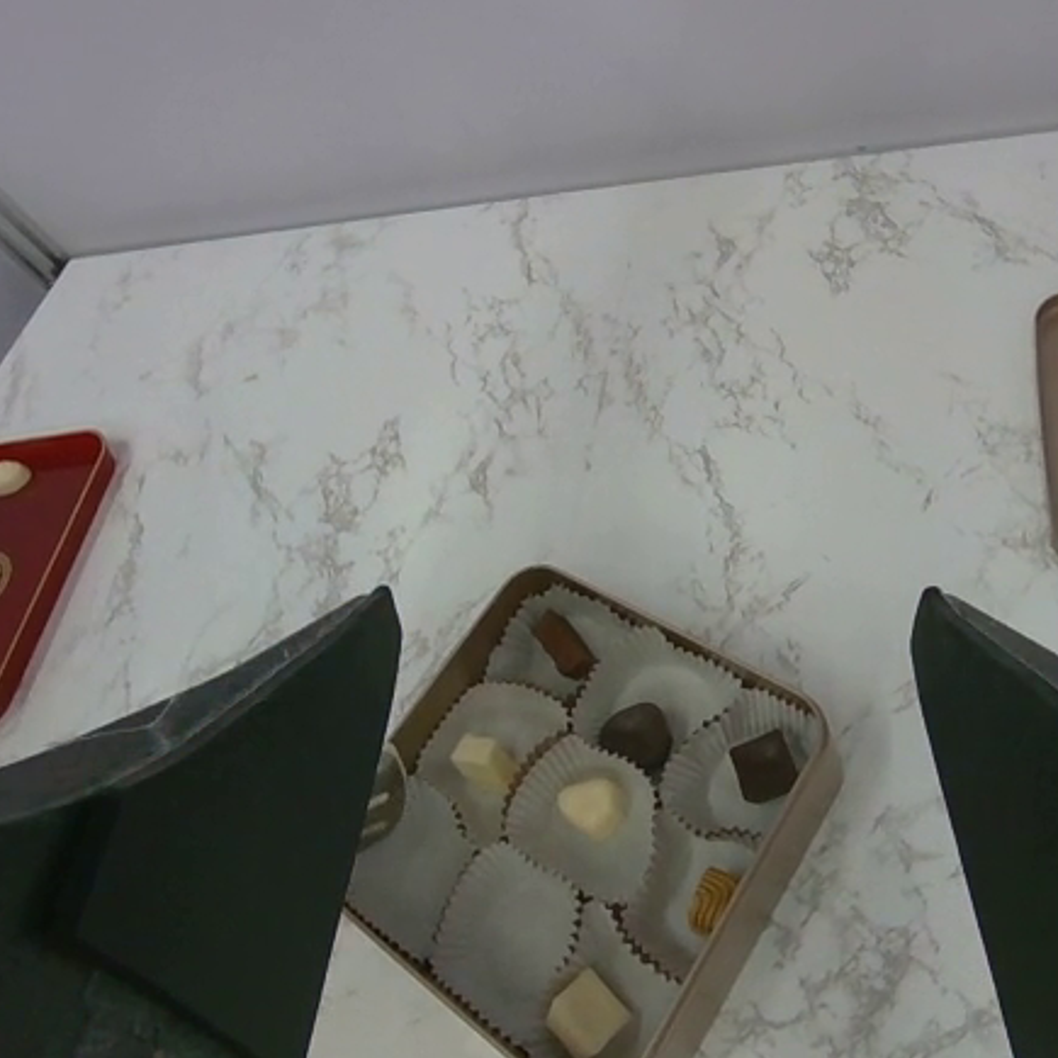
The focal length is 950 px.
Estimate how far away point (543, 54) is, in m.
0.683
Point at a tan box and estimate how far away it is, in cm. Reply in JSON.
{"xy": [777, 859], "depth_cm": 39.3}
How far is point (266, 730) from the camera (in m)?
0.102
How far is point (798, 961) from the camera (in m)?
0.406
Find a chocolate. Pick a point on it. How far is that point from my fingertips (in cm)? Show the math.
Where the fingertips would meet: at (649, 619), depth ≈ 14.9 cm
Chocolate: at (767, 764), depth ≈ 43.7 cm
Forward = object depth - fingertip depth = 43.7 - 14.9 = 28.8 cm
Right of the fingertips ≈ 5.0 cm
Down from the fingertips ≈ 10.7 cm
Distance = √(forward² + right² + down²) = √(28.8² + 5.0² + 10.7²) = 31.1 cm
